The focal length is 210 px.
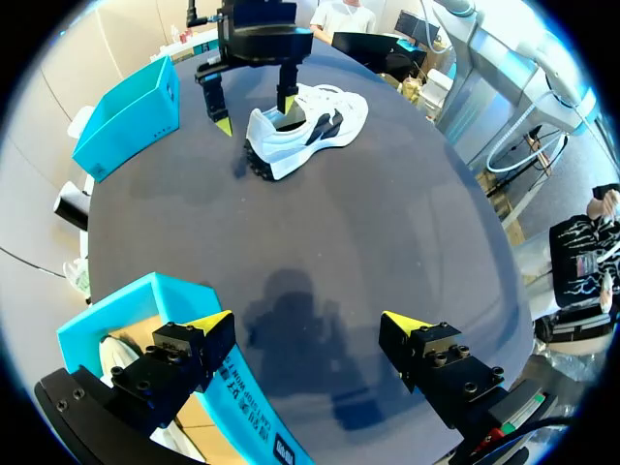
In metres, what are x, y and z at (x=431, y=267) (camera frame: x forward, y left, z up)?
(0.310, -0.215, -0.054)

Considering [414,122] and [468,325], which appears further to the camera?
[414,122]

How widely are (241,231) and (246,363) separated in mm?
205

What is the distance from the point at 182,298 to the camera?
0.580ft

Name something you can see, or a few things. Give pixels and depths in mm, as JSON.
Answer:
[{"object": "shoe", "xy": [310, 127], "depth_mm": 289}]

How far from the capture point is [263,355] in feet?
0.837

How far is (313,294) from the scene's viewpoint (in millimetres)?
288

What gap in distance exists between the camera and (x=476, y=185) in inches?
15.09

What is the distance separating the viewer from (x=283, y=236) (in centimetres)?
31.3

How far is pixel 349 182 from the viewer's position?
1.155ft

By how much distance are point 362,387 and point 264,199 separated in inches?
13.49

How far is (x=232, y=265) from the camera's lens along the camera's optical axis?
0.294 m

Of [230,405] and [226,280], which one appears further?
[226,280]

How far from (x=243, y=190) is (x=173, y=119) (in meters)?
0.301

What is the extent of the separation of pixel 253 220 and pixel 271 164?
3.78 inches

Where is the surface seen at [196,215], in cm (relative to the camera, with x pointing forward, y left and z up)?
(31.7, 19.5, 3.7)

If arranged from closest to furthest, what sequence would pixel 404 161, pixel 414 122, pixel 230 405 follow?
1. pixel 230 405
2. pixel 404 161
3. pixel 414 122

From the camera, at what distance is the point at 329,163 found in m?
0.364
